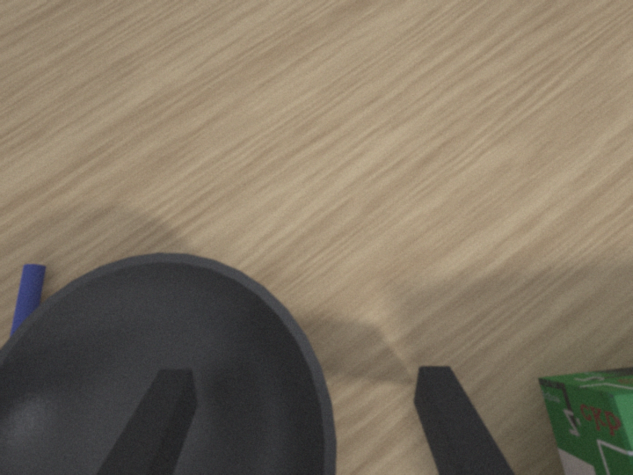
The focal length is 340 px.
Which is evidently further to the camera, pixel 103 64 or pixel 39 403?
pixel 103 64

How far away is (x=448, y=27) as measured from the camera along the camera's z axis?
149 mm

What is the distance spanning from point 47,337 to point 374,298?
0.344ft

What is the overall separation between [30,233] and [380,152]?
0.477 ft

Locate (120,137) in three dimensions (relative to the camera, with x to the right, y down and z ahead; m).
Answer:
(-0.085, -0.043, 0.148)

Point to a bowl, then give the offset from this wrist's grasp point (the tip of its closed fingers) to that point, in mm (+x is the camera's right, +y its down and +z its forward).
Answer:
(144, 331), offset (-56, -11, 17)

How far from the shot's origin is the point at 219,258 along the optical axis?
0.13 meters

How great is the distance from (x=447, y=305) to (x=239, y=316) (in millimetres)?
70

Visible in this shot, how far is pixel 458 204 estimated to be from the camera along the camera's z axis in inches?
4.97

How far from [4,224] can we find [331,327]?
14.1cm

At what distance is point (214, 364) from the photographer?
0.374 feet

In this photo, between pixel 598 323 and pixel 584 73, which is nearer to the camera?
pixel 598 323

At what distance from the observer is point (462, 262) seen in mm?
120

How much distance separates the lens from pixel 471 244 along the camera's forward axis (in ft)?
0.40

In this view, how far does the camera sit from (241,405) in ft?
0.36

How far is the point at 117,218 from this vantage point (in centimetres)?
13.7

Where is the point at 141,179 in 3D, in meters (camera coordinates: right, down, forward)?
(-0.072, -0.024, 0.142)

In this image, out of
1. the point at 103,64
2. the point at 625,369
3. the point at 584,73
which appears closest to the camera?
the point at 625,369
